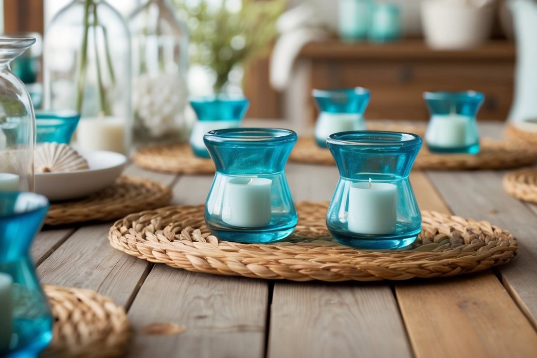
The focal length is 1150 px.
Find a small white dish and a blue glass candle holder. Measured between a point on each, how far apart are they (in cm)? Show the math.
Small white dish: pixel (82, 177), depth ≈ 122.4 cm
Blue glass candle holder: pixel (251, 185), depth ≈ 104.0 cm
Gap in the image plane ≈ 19.0 cm
Depth gap = 122.4 − 104.0 = 18.4 cm
Distance = √(gap in the image plane² + depth gap²) = √(19.0² + 18.4²) = 26.4 cm
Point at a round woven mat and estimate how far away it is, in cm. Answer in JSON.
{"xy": [311, 248], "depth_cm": 103.7}
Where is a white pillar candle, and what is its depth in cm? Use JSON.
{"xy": [372, 208], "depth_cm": 102.5}
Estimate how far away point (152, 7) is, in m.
1.77
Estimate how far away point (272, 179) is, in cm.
105.8
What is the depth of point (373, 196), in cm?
102.0
